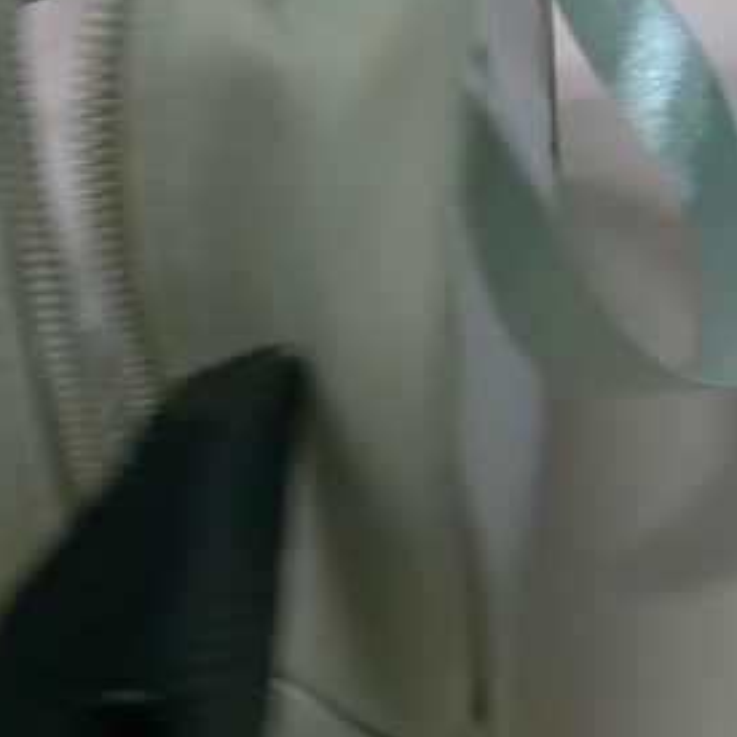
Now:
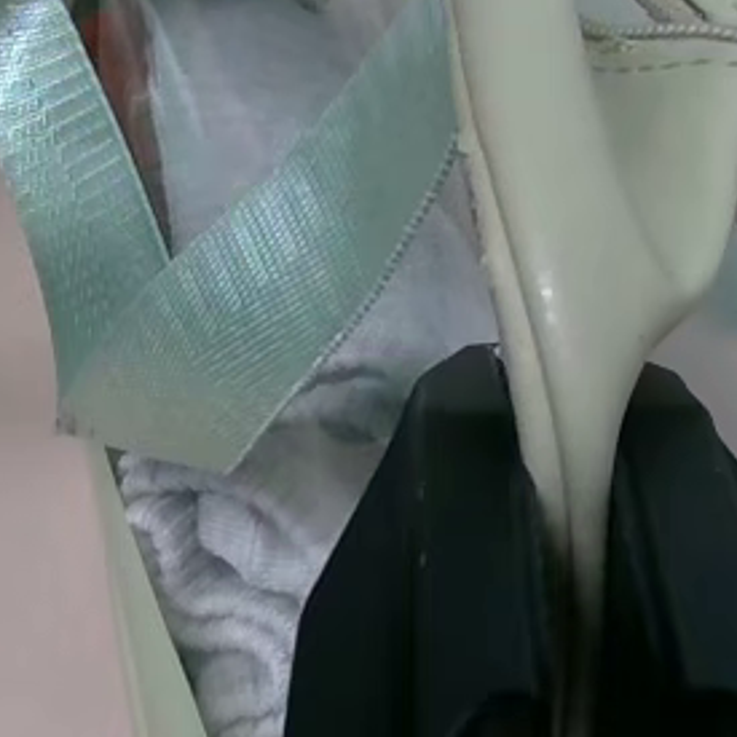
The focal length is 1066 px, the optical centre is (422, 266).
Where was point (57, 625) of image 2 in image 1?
out of view
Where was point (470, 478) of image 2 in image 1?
on the gripper
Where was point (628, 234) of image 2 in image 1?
moved
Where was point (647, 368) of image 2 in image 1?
on the gripper
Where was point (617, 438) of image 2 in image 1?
on the gripper
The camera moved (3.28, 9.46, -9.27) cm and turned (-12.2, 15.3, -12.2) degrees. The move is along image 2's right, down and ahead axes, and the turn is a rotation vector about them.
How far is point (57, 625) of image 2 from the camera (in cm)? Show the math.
In image 1: out of view, so can't triangulate
Estimated depth ≈ 20.6 cm
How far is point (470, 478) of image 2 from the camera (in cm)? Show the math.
In image 1: it moves with the camera, so can't triangulate
Estimated depth ≈ 6.7 cm
